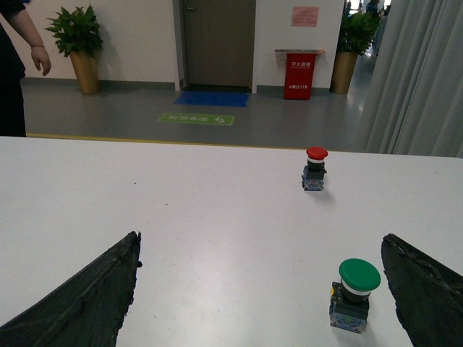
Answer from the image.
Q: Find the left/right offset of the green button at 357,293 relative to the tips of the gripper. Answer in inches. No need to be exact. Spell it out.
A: Four inches to the right.
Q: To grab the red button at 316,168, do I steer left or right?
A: Right.
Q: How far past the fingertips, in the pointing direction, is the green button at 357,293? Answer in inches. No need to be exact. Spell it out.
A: Three inches.
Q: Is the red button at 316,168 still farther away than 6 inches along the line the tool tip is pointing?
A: Yes.
